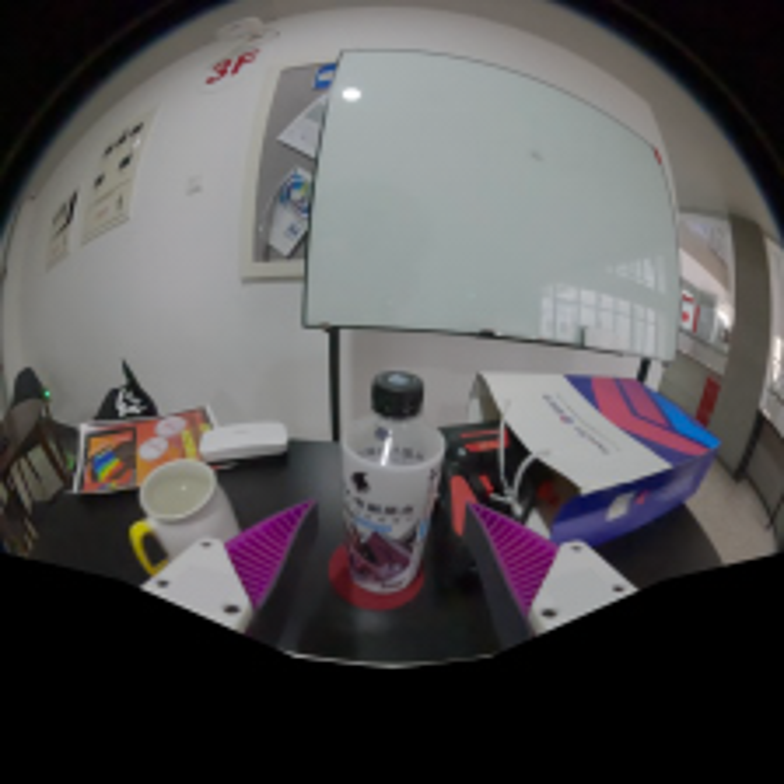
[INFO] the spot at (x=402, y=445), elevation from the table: 162 mm
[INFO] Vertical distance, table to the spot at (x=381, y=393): 189 mm
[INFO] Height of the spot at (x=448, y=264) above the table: 271 mm
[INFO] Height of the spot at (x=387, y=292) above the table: 197 mm
